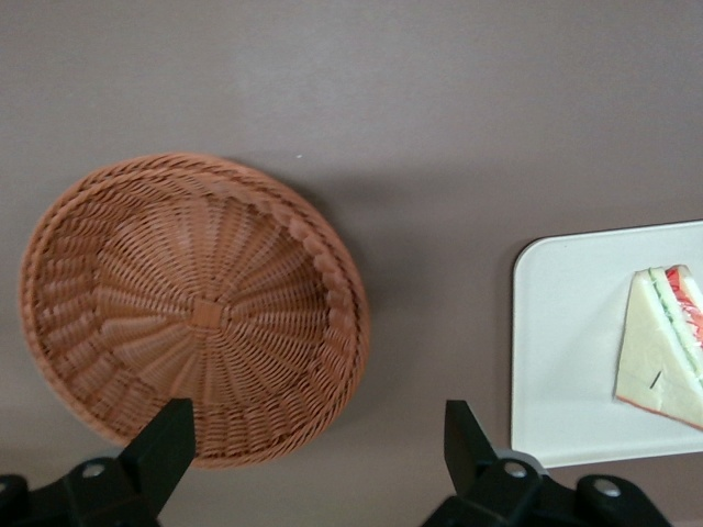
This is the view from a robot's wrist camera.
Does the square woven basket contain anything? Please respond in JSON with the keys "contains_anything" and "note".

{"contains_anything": false, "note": "The woven basket is round, not square, and it is empty."}

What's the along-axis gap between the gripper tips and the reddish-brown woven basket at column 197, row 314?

Roughly 9.2 inches

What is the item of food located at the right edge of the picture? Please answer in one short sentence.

It is a sandwich.

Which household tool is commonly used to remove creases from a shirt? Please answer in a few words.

A clothes iron

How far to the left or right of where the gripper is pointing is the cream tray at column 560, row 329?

Right by 8.7 inches

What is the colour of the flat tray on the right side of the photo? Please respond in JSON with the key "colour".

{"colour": "white"}

